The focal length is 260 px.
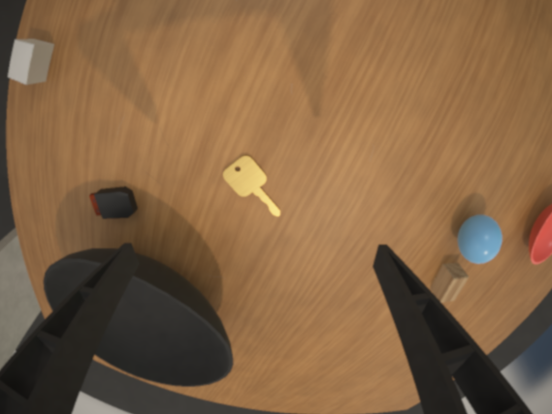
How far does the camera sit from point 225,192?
0.582 feet

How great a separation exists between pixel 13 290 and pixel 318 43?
137.3 cm

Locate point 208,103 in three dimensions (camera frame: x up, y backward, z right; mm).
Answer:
(64, -148, -43)

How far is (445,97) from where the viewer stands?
0.143 metres

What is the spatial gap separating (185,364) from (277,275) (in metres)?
0.149

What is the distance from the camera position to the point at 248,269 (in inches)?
8.29

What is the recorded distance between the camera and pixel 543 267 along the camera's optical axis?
0.237 m

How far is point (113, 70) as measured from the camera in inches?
5.26

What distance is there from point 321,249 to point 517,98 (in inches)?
8.61

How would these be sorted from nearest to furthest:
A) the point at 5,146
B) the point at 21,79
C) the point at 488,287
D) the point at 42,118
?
1. the point at 21,79
2. the point at 42,118
3. the point at 488,287
4. the point at 5,146

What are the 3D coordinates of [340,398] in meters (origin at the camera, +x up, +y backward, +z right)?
(-0.346, -0.369, 0.114)

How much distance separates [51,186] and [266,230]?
0.660ft

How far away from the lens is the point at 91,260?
13.4cm

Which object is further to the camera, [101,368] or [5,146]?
[101,368]

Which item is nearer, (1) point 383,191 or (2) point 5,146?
(1) point 383,191

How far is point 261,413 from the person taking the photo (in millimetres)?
2054

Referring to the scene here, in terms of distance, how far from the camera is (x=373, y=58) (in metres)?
0.134
